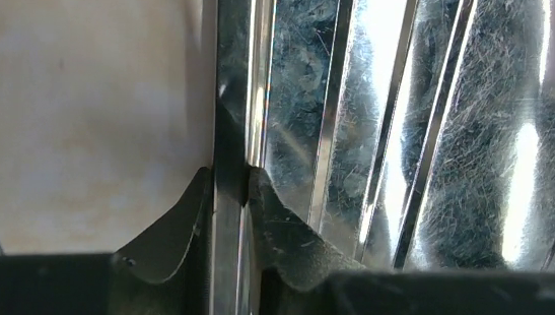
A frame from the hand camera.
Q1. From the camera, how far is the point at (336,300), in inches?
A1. The camera is 1.7 in from the point at (336,300).

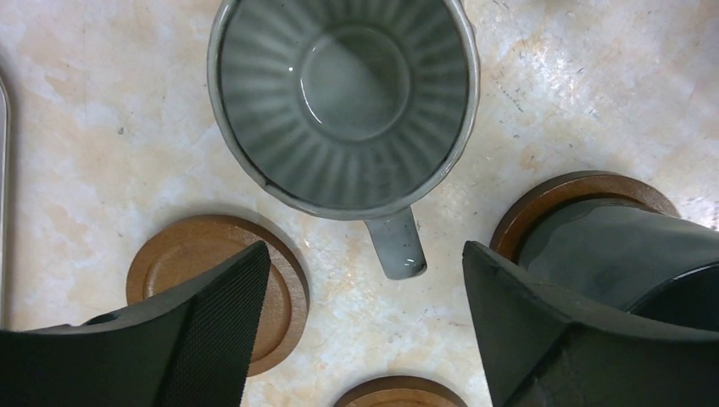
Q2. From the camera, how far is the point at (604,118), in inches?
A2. The camera is 7.7 in from the point at (604,118).

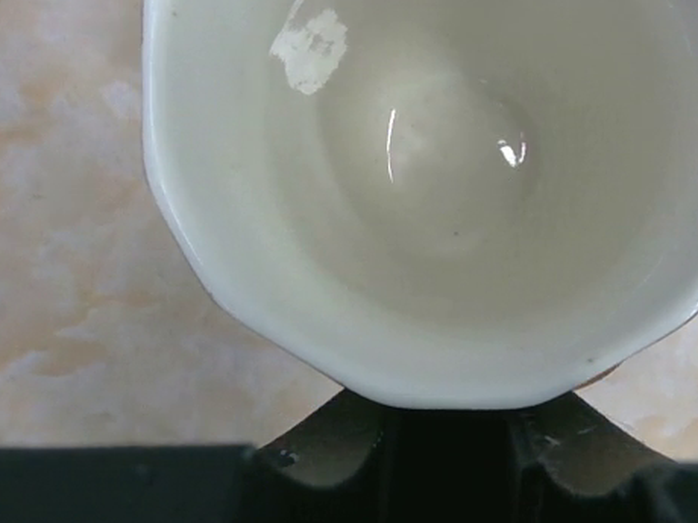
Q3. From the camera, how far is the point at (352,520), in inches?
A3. The camera is 2.5 in from the point at (352,520).

